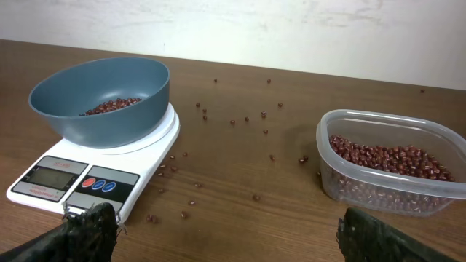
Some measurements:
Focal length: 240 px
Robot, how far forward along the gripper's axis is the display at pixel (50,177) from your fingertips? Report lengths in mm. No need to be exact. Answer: 165
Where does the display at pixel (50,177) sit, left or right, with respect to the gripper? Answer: left
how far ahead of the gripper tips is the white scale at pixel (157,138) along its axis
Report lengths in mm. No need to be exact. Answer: 221
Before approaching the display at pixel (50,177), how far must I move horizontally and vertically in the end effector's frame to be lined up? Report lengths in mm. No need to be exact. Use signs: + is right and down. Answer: [-224, 101]
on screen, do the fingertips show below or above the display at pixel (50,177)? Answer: below
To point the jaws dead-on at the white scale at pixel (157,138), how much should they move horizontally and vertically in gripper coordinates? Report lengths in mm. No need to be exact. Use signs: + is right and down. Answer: [-103, 75]
